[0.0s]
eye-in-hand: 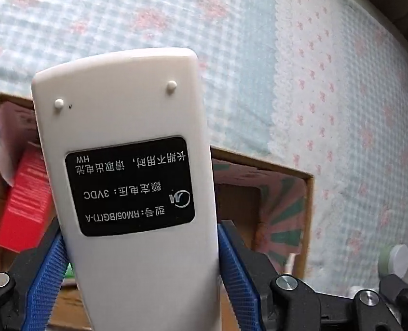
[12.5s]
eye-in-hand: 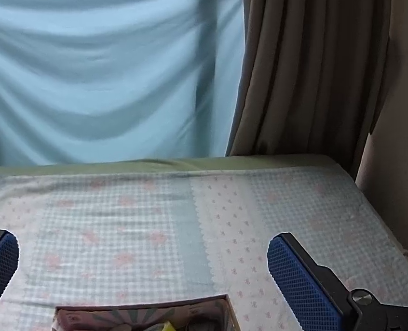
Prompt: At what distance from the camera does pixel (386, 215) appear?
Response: approximately 93.9 centimetres

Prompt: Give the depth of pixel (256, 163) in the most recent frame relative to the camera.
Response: approximately 103.1 centimetres

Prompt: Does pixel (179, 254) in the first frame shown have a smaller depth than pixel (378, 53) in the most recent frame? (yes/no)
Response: yes

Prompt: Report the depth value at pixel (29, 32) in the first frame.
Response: approximately 27.5 centimetres

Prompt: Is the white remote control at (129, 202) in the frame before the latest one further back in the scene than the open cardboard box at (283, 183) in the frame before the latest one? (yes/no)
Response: no

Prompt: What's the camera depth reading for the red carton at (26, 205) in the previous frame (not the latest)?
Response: approximately 22.4 centimetres

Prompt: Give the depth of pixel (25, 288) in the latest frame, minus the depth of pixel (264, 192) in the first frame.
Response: 16.3 centimetres

